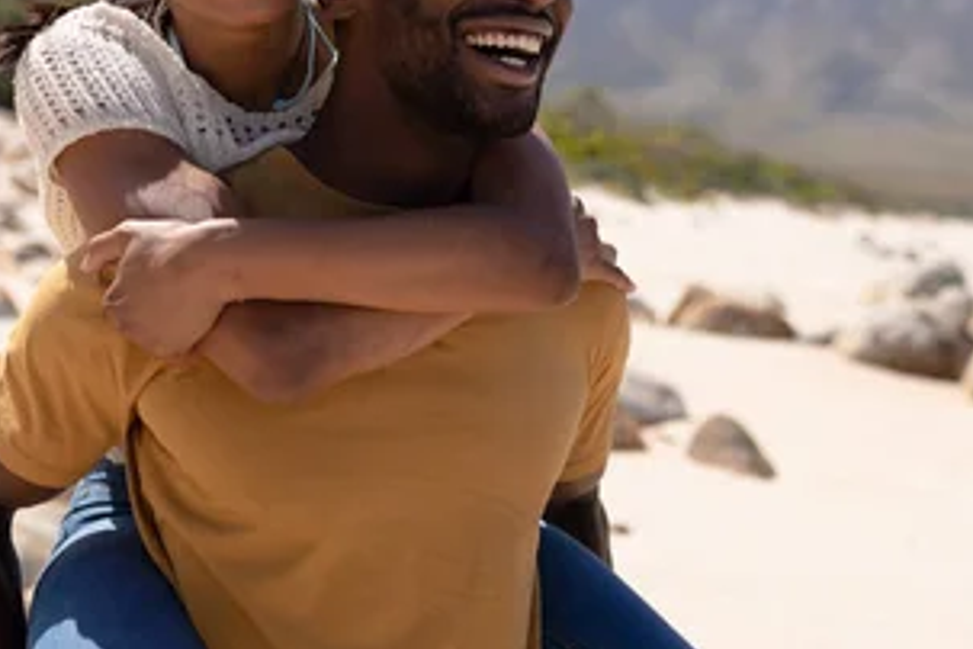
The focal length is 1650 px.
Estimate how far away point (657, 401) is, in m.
7.734
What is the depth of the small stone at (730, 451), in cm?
697.3
